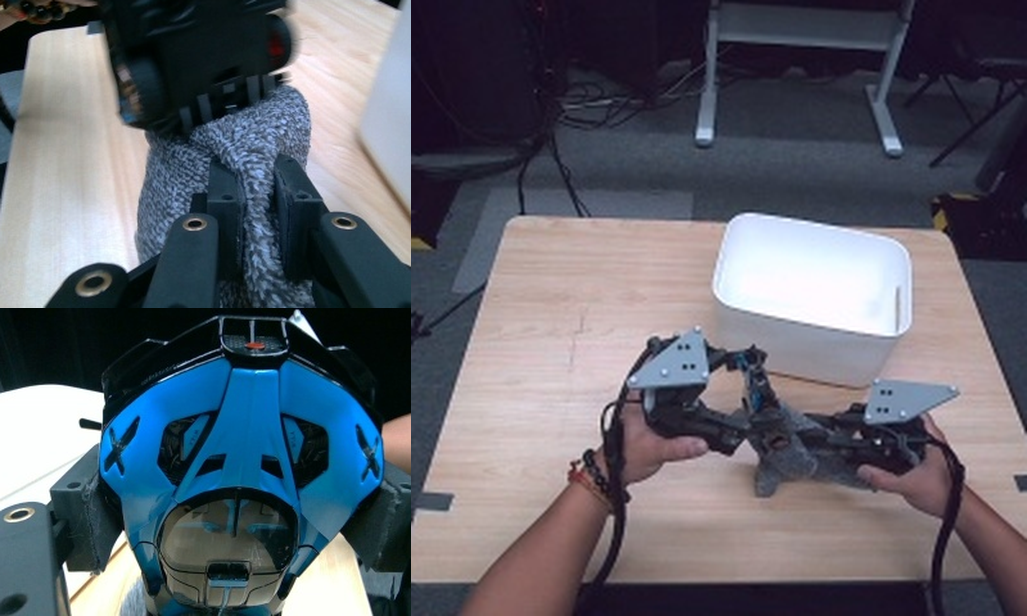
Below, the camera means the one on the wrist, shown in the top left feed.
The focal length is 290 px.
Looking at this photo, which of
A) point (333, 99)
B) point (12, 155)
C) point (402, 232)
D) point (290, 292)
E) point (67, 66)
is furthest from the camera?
point (67, 66)

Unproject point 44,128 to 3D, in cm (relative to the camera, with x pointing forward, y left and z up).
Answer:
(29.1, 15.5, 2.5)

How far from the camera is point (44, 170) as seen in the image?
253mm

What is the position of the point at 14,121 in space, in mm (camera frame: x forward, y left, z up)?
(299, 188, 32)

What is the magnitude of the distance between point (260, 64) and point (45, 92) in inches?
12.15

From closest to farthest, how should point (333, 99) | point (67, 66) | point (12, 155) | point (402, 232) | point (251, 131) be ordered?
point (251, 131), point (402, 232), point (12, 155), point (333, 99), point (67, 66)

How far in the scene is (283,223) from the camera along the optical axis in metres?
0.076

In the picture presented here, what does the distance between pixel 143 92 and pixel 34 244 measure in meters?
0.171

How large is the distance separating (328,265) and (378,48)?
0.429 meters

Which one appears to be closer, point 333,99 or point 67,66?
point 333,99

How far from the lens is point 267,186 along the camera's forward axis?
8.3 centimetres

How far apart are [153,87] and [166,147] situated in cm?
2.4

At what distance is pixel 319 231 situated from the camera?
0.068 metres

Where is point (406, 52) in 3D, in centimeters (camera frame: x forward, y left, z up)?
(19.1, -14.0, 7.1)

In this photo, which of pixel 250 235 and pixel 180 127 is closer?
pixel 250 235

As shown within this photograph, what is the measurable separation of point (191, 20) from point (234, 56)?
0.018 m

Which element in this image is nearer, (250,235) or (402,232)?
(250,235)

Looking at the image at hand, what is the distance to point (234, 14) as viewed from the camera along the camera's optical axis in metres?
0.087

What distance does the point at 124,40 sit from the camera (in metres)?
0.084

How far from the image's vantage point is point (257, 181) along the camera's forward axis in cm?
8.3

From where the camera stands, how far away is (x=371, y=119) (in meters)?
0.234

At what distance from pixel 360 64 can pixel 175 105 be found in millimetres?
354

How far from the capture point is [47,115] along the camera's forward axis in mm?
307
